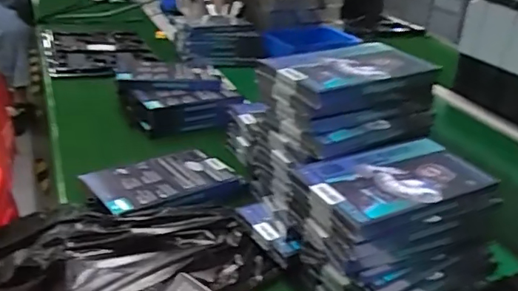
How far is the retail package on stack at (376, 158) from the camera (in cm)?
47.1
